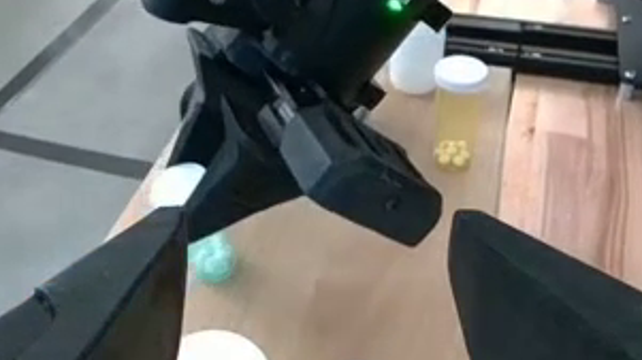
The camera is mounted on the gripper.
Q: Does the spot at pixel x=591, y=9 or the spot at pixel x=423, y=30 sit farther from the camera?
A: I think the spot at pixel x=591, y=9.
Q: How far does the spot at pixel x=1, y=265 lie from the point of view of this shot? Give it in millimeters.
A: About 1612 millimeters.
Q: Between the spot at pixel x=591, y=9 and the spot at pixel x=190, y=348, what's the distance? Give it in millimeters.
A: My estimate is 715 millimeters.
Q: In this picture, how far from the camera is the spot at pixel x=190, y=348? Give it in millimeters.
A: 219 millimeters, roughly.
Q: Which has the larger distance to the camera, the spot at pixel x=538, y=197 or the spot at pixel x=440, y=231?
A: The spot at pixel x=538, y=197 is the more distant one.
